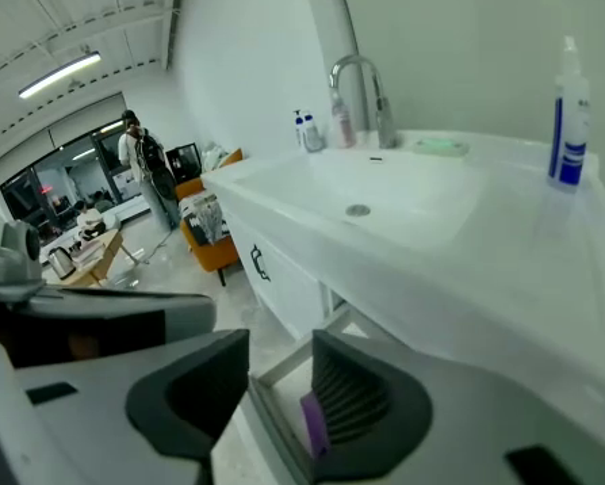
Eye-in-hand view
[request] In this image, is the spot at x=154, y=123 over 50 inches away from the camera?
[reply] yes
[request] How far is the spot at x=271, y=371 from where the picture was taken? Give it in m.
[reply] 0.314 metres
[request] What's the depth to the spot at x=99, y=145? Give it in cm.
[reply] 259.2 centimetres
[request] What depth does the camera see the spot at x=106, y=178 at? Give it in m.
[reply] 2.890 metres
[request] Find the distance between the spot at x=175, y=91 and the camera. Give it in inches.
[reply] 111.0 inches
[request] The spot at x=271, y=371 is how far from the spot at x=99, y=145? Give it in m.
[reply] 4.924 metres
